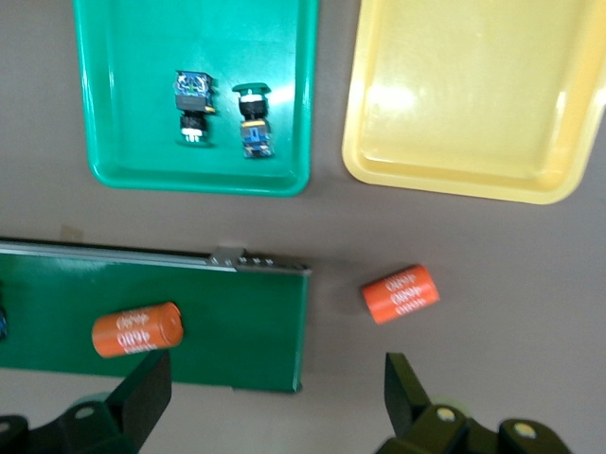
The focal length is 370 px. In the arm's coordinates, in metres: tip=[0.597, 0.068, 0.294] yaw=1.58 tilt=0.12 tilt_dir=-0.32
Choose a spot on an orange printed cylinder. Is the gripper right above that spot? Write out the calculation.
Orange printed cylinder: at (401, 294)
Where the gripper would land: (302, 223)
Offset right in the image ≈ 0.116 m
Offset up in the image ≈ -0.080 m
Image right, in the arm's axes = (cos(yaw), sin(yaw)) = (cos(1.58), sin(1.58)) = (-0.009, 1.000)
Image up, in the arm's axes = (-sin(yaw), cos(yaw)) = (-1.000, -0.009)
Move = offset right · image right + offset up · image up = 0.116 · (-0.009, 1.000) + (-0.080) · (-1.000, -0.009) = (0.079, 0.117) m
New position = tip + move = (0.597, 0.068) + (0.079, 0.117) = (0.676, 0.185) m
Length of the move = √(0.079² + 0.117²) = 0.141 m
Lined up (within 0.02 m)? 0.141 ≥ 0.02, so no
